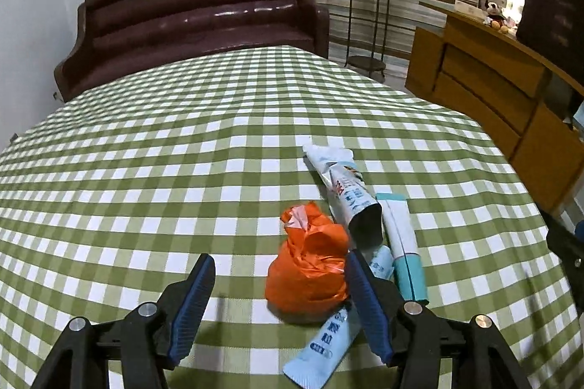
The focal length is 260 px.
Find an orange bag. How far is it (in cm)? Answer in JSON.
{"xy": [309, 268], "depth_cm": 11.2}
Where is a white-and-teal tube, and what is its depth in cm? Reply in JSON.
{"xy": [402, 242], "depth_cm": 14.7}
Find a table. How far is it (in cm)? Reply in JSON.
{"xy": [148, 171], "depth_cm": 21.3}
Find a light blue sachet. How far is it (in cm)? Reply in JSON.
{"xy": [324, 344], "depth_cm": 11.0}
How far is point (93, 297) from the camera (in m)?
0.132
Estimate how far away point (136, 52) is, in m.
1.444
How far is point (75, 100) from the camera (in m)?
0.420
